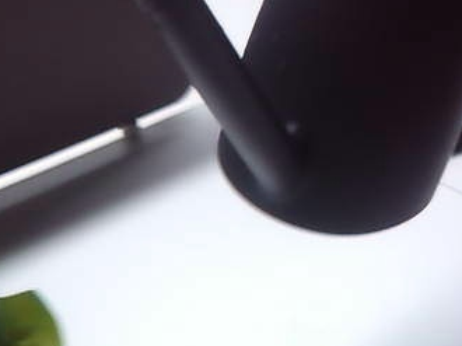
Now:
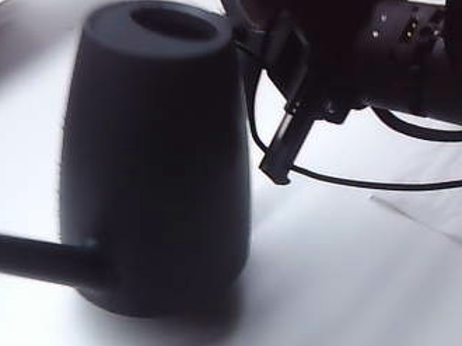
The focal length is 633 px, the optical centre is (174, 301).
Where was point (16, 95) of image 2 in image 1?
[179, 195]
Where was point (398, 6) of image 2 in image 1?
moved
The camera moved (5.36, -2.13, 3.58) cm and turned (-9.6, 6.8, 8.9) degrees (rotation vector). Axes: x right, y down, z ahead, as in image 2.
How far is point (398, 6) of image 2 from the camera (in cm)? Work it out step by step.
Same point in image 1: it moved, so can't triangulate
Estimated depth: about 35.4 cm
